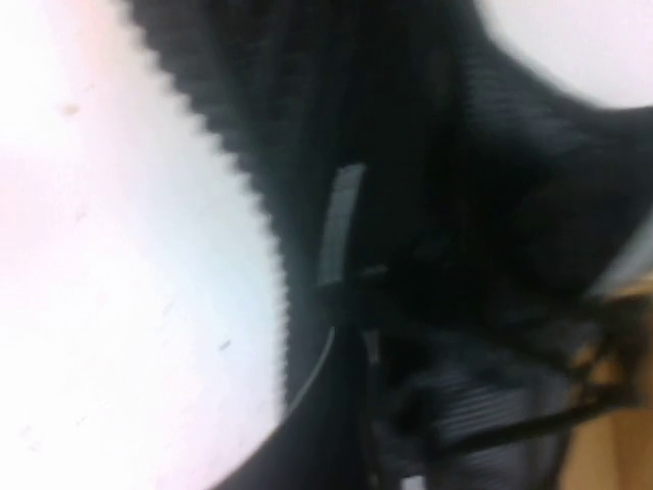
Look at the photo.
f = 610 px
Input: How far off is the spot at column 214, row 243 from whoever took this picture (inches)? Answer in a sentence.
Output: The spot at column 214, row 243 sits 17.6 inches from the camera.
Input: Please give distance of the spot at column 52, row 429 from the spot at column 214, row 243. (Unit: inches) Answer in a sentence.
Output: The Euclidean distance from the spot at column 52, row 429 to the spot at column 214, row 243 measures 6.3 inches.
Input: What is the distance between the camera and the spot at column 52, row 429 (inches)? Answer in a sentence.
Output: Measured from the camera, the spot at column 52, row 429 is 14.9 inches away.
